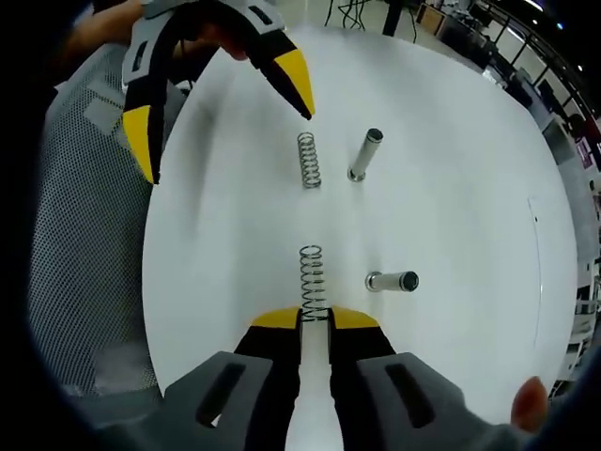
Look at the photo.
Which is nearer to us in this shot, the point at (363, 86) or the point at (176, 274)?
the point at (176, 274)

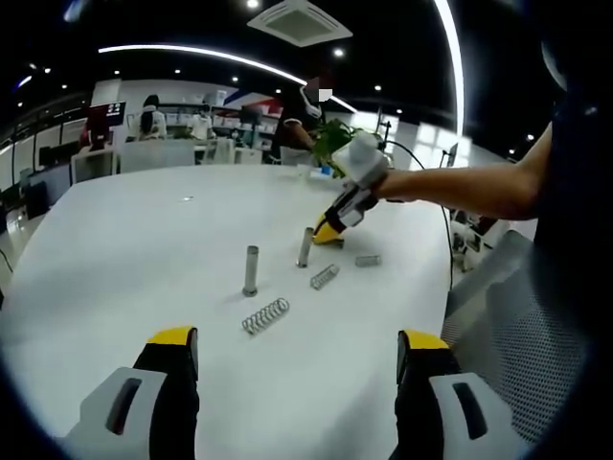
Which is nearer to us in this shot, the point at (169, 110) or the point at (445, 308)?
the point at (445, 308)

